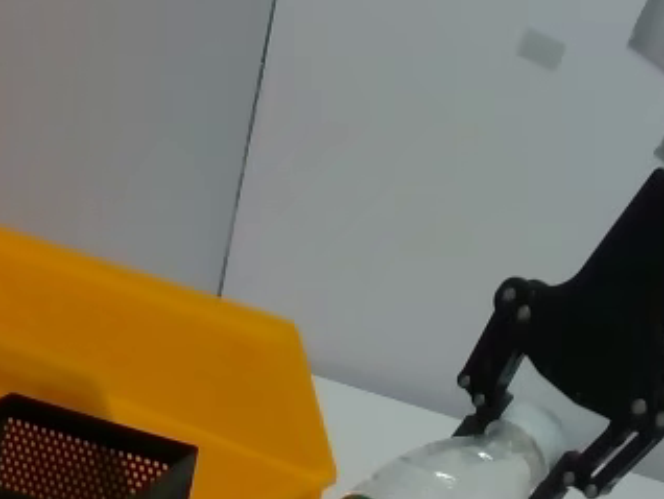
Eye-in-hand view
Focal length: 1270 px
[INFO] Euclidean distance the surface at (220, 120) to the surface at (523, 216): 23 cm
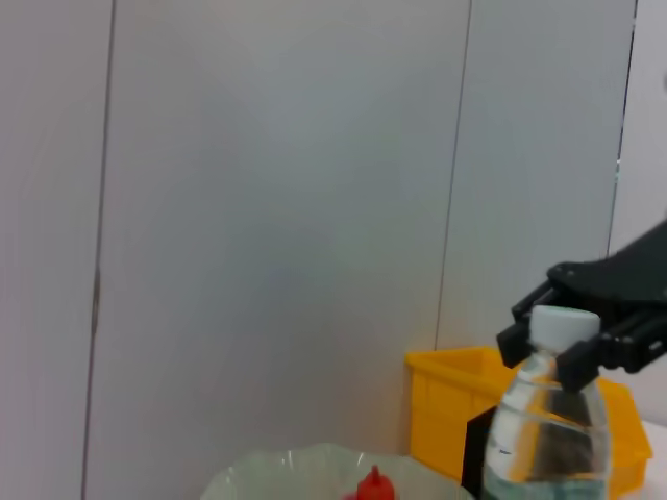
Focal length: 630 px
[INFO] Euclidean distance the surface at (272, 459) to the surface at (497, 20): 57 cm
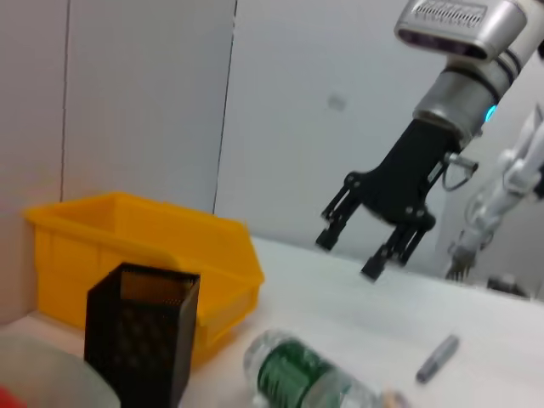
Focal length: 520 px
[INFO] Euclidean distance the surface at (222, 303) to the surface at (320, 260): 38 cm
